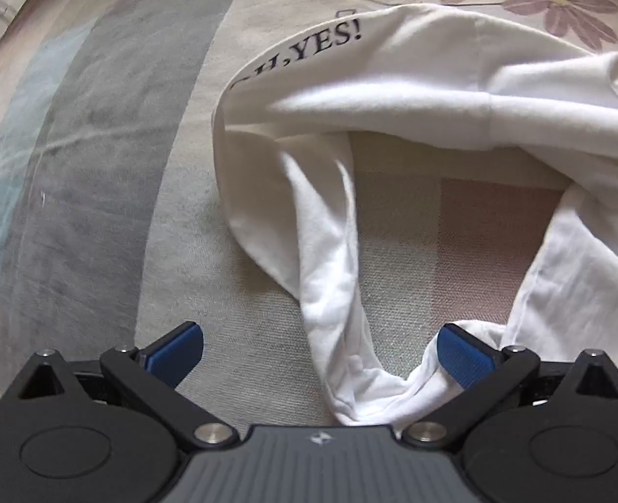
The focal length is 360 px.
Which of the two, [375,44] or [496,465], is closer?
[496,465]

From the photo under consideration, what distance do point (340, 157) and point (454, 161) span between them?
61 mm

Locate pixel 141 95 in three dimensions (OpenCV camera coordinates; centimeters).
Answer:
(-14.0, -12.8, 26.0)

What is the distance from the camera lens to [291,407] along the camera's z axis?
173 mm

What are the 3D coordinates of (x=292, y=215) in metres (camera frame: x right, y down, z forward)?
(-0.008, -0.019, 0.189)

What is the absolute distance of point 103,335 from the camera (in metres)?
0.22

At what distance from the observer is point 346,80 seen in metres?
0.19

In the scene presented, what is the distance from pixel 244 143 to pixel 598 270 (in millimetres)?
191

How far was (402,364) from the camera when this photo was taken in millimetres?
160

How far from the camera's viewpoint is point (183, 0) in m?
0.29

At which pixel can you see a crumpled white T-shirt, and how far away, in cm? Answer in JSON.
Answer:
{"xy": [422, 105], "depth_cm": 15.6}

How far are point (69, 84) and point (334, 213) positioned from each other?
0.36 m

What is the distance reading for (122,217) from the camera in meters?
0.23

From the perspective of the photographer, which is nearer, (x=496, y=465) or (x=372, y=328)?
(x=496, y=465)

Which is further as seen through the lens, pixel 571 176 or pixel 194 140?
pixel 194 140

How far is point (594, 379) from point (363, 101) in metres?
0.15

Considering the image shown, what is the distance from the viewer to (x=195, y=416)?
0.07m

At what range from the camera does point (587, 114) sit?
12.6cm
